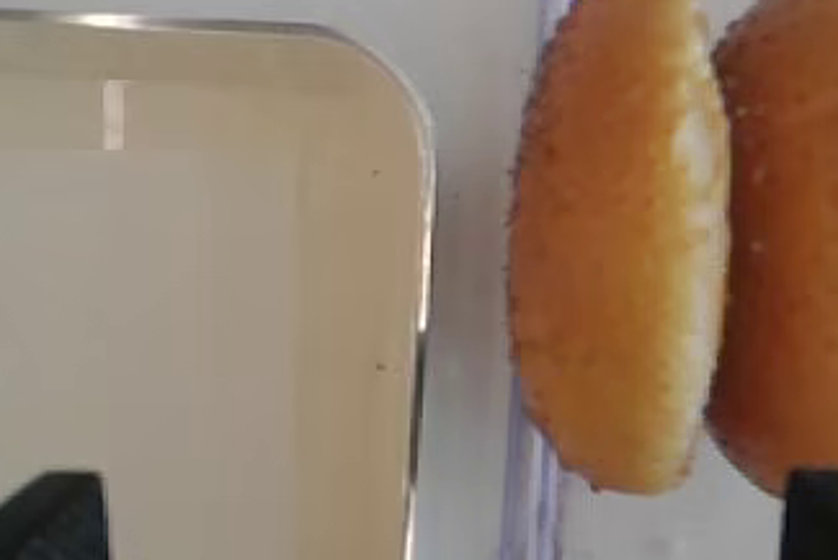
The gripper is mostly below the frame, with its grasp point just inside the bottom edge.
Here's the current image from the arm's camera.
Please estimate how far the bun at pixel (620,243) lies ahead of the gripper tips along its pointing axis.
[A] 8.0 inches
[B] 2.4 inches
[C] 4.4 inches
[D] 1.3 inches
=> B
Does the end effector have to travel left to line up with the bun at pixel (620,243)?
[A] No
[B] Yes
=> A
